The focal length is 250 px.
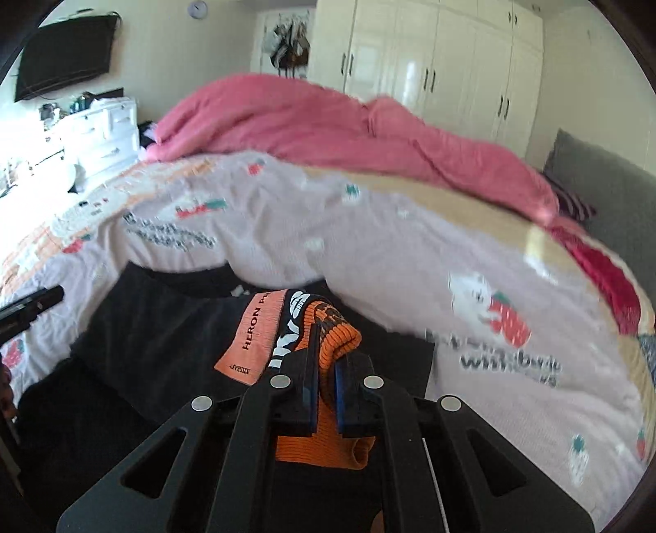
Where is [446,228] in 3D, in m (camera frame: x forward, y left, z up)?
(0.483, -0.254, 0.088)

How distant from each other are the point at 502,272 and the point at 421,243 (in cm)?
17.7

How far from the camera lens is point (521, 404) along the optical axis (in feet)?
0.642

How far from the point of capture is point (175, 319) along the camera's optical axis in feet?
0.767

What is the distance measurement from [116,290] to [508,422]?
1.629ft

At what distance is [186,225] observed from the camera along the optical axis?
0.398 m

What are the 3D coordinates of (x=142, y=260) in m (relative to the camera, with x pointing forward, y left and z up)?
(0.317, 0.286, 0.015)

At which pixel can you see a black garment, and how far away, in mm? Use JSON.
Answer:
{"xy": [164, 328], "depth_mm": 219}

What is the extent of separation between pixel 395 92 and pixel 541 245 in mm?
2072

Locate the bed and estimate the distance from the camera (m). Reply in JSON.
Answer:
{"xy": [369, 254], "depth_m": 0.403}

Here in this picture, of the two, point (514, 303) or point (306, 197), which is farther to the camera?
point (306, 197)

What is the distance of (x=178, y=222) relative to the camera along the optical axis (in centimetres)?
40.3

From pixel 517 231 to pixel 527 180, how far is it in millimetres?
311

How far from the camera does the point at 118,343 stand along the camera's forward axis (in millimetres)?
188

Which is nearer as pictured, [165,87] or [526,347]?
[526,347]

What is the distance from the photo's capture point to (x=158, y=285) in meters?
0.271

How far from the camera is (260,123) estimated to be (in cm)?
80.0

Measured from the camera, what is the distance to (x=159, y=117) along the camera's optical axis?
1509 millimetres

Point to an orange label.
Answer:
(254, 336)

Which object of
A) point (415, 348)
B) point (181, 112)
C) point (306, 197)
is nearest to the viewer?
point (415, 348)
